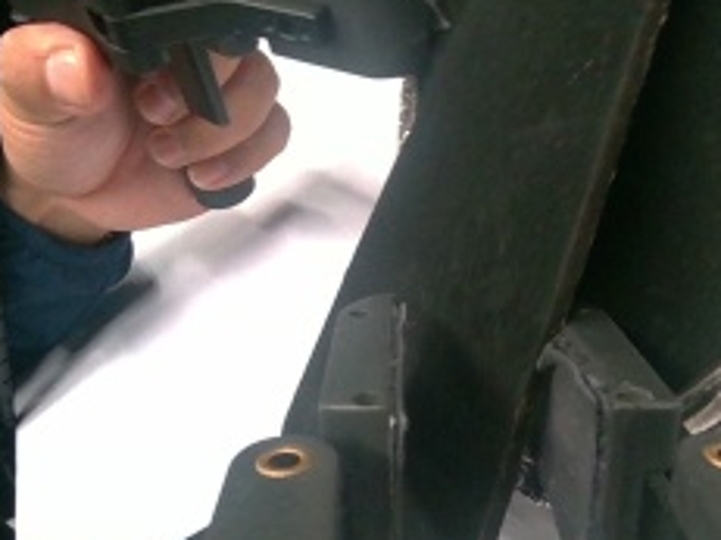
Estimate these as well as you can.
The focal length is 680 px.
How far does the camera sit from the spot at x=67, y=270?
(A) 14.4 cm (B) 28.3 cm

(B) 28.3 cm

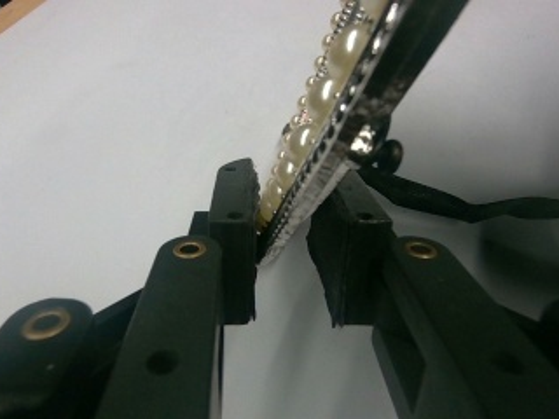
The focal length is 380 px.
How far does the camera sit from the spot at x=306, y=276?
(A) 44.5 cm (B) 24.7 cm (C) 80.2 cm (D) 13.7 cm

(D) 13.7 cm

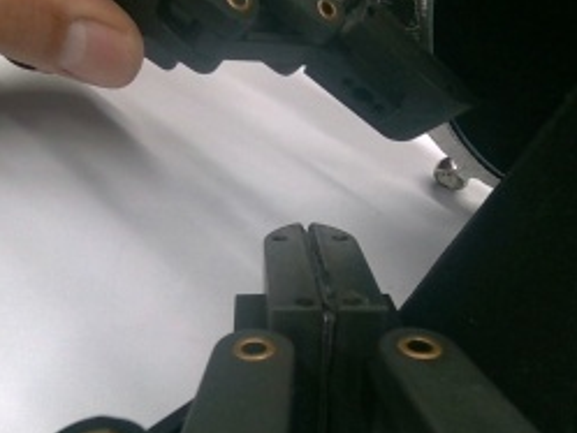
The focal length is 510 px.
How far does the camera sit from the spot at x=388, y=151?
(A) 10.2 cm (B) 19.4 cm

(B) 19.4 cm

